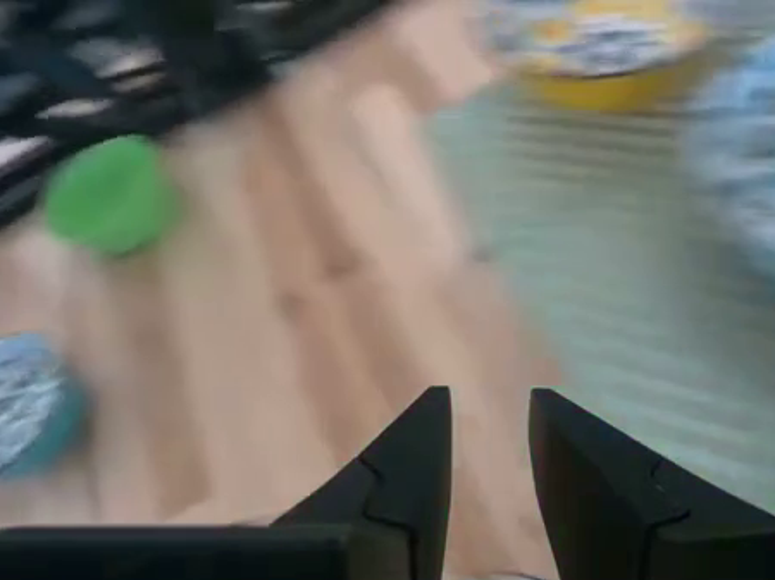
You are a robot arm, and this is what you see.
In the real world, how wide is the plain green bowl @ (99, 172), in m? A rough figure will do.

About 0.12 meters, judging by the image.

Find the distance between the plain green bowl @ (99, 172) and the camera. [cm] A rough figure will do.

Looks like 55 centimeters.

